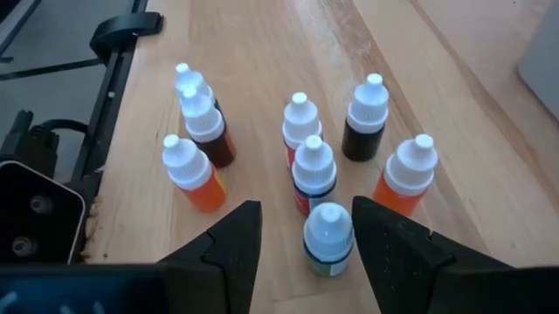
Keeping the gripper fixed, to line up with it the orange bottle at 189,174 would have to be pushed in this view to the right.
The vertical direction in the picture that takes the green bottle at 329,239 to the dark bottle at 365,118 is up.
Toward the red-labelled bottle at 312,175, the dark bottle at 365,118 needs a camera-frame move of 25 millimeters left, 24 millimeters down and 17 millimeters back.
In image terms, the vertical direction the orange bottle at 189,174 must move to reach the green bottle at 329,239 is down.
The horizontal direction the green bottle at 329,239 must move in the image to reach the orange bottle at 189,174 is left.
